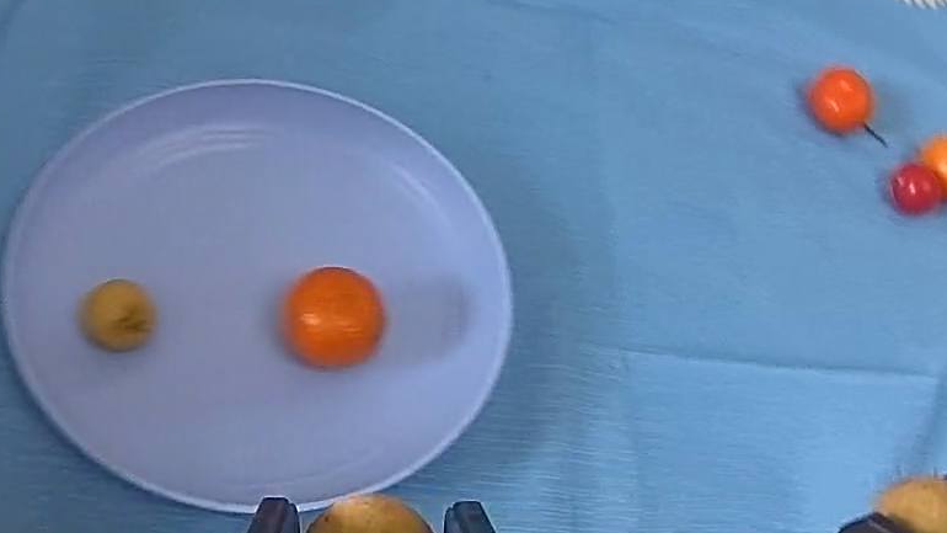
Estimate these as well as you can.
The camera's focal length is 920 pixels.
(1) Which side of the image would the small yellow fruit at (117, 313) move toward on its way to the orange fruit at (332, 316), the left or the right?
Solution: right
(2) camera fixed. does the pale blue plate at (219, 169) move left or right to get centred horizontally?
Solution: right
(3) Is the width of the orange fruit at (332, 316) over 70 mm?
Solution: no
